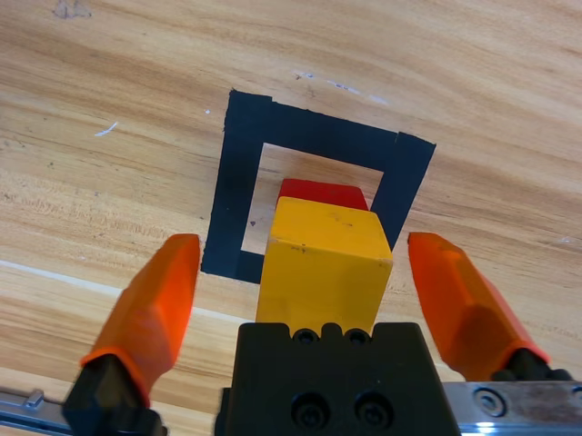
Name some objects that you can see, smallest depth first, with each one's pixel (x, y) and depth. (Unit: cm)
- yellow block: [324, 263], 11.1 cm
- red block: [352, 197], 17.2 cm

